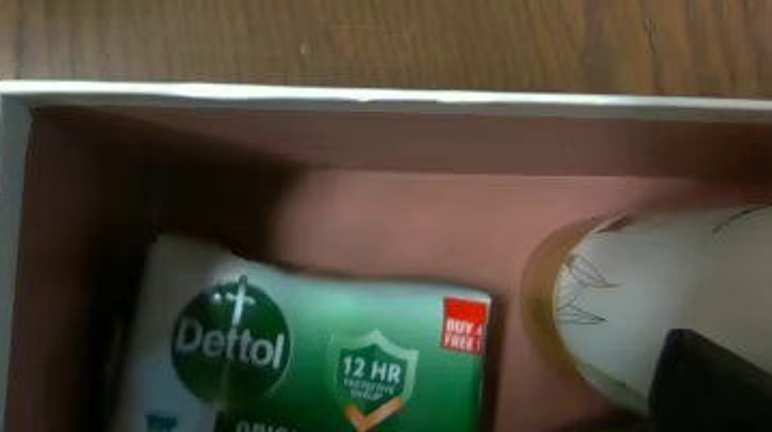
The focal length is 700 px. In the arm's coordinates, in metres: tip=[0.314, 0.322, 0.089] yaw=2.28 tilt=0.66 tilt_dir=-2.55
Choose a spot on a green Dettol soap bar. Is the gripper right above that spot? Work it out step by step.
Green Dettol soap bar: pixel (304, 387)
Spot straight below the gripper: (281, 342)
Offset right in the image ≈ 0.005 m
Offset up in the image ≈ -0.010 m
Image right, in the arm's axes = (cos(yaw), sin(yaw)) = (cos(2.28), sin(2.28)) = (-0.651, 0.759)
Image up, in the arm's axes = (-sin(yaw), cos(yaw)) = (-0.759, -0.651)
Move = offset right × image right + offset up × image up = 0.005 × (-0.651, 0.759) + (-0.010) × (-0.759, -0.651) = (0.004, 0.010) m
Goal = tip + move = (0.314, 0.322) + (0.004, 0.010) = (0.318, 0.332) m
Length of the move = √(0.004² + 0.010²) = 0.011 m
Lined up (within 0.02 m)? 0.011 < 0.02, so yes
